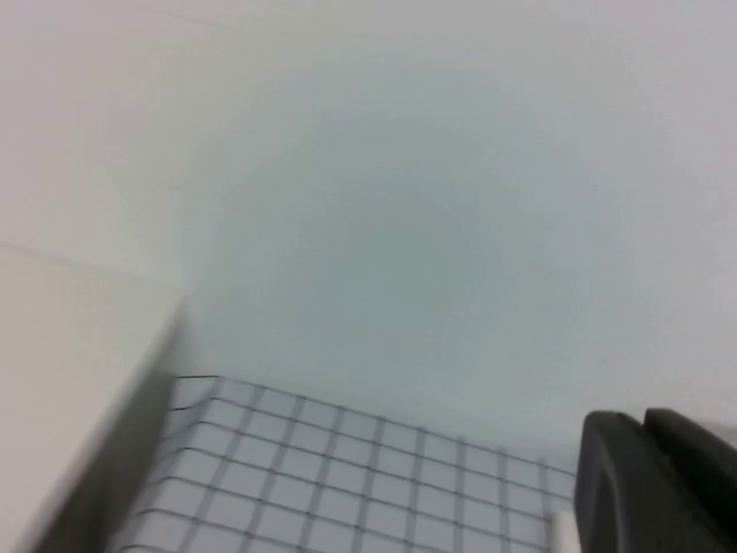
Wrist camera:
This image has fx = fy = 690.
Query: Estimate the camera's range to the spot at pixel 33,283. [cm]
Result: 74.8 cm.
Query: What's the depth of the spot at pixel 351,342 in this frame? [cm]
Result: 77.9 cm.
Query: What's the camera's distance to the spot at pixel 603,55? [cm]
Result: 59.6 cm.
